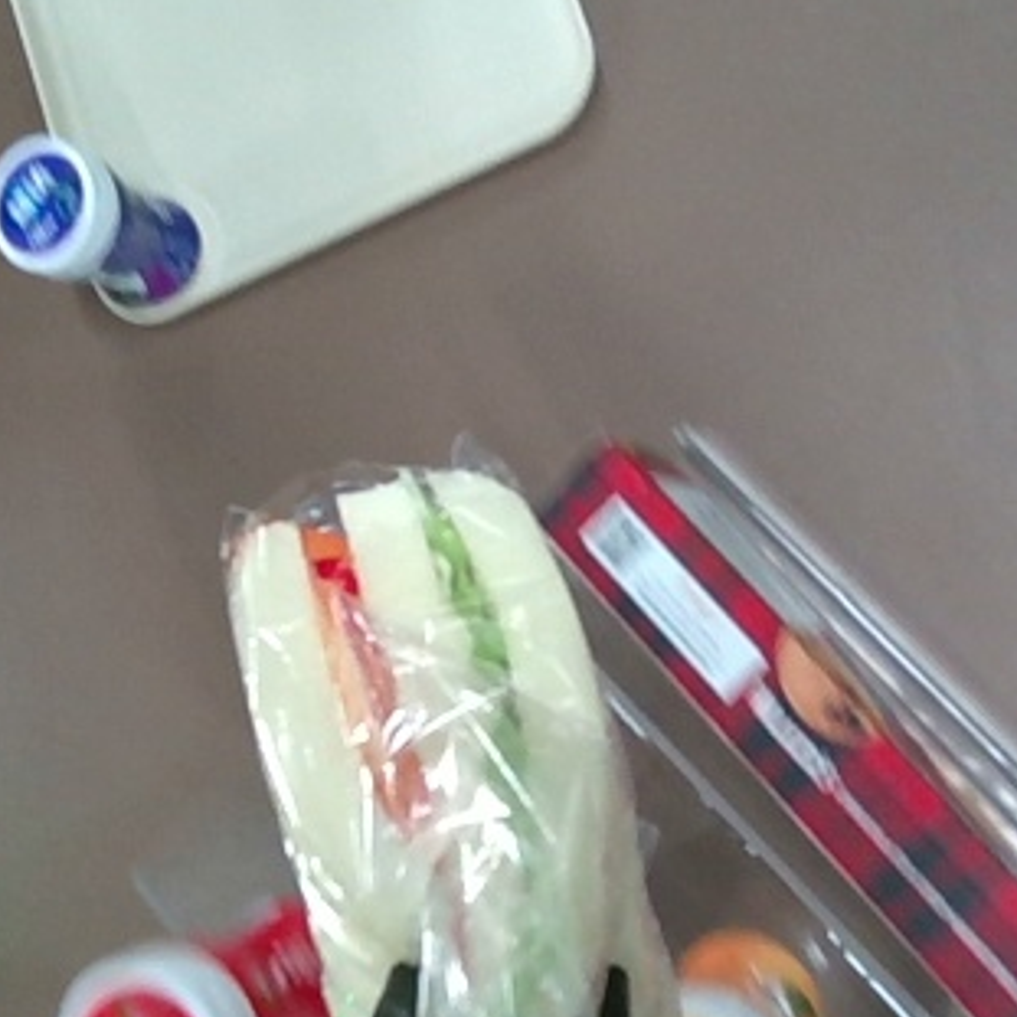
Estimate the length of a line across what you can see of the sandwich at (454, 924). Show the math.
Actual size ~ 4.4 cm
Edges: (320, 955), (642, 882)
Size in pixels = sqrt((642 - 320)**2 + (955 - 882)**2) = 330 px
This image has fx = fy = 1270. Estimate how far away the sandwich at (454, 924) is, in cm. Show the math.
Distance = focal length * actual size / size in pixels = 1270 * 4.4 / 330 = 16.9 cm
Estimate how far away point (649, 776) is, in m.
0.529
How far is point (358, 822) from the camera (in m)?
0.174
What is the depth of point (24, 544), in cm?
63.3
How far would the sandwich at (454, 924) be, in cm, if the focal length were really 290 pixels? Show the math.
Distance = focal length * actual size / size in pixels = 290 * 4.4 / 330 = 3.9 cm
